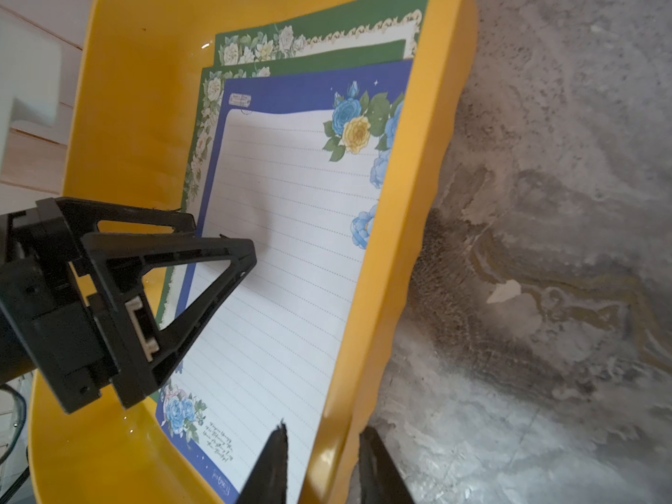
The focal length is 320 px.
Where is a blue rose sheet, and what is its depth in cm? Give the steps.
Pixel: (307, 129)
Edge pixels: (223, 500), (319, 72)
Size in pixels = sqrt((319 - 223)**2 + (500 - 72)**2) = 439 px
Real size ~ 25.0 cm
Distance = focal length * real size / size in pixels = 320 * 25.0 / 439 = 18.2 cm
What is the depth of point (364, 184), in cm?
15.6
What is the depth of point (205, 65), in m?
0.242
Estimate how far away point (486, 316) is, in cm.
12.9
